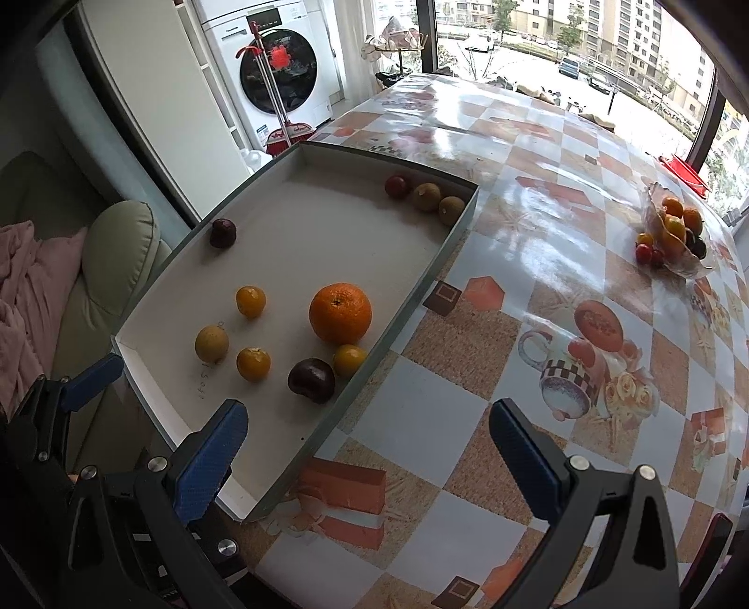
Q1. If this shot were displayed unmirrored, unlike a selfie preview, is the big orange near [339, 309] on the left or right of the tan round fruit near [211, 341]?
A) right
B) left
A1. A

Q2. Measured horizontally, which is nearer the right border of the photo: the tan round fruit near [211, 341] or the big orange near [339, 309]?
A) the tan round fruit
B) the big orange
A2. B

